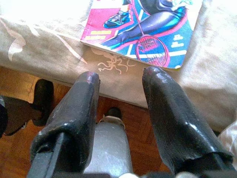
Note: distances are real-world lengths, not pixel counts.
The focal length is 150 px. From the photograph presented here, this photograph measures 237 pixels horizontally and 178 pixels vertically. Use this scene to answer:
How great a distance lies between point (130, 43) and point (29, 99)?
2.131ft

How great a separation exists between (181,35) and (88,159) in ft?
0.67

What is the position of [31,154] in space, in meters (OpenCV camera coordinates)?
(-0.034, 0.027, 0.060)

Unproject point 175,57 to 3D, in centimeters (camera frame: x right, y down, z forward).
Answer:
(8.3, -4.2, 20.7)

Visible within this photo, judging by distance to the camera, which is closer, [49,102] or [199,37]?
[199,37]

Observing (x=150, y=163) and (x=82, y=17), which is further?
(x=150, y=163)

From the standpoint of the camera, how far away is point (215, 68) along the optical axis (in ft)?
0.71

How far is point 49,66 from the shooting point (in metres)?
0.24

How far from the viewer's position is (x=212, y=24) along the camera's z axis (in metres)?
0.21

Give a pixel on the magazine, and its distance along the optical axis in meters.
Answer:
(148, 26), 0.207 meters

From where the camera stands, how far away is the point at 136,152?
27.57 inches

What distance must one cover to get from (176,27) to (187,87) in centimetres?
9.0

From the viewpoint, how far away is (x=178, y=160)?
0.200 feet

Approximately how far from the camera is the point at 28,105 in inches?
19.83

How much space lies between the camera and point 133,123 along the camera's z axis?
2.272ft

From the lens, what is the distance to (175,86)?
0.230 feet

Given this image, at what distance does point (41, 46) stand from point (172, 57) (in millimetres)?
199
